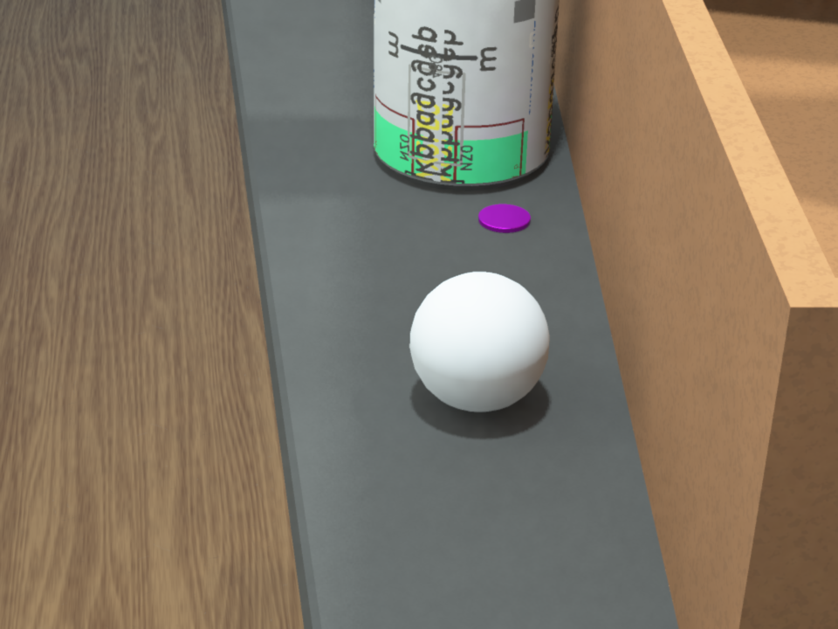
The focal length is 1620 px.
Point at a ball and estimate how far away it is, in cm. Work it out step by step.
Position in the image: (479, 342)
Edges: (430, 293), (528, 391)
Apparent size = √((528 − 430)² + (391 − 293)²) = 139 px
Physical size ≈ 3.9 cm
Depth = focal length × physical size ÷ apparent size = 1620 × 3.9 ÷ 139 = 45.5 cm
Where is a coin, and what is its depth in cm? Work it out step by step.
Position in the image: (504, 218)
Edges: (478, 218), (530, 218)
Apparent size = 530 − 478 = 52 px
Physical size ≈ 1.8 cm
Depth = focal length × physical size ÷ apparent size = 1620 × 1.8 ÷ 52 = 56.1 cm
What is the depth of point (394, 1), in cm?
55.8
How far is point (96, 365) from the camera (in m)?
2.138
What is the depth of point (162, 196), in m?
2.554
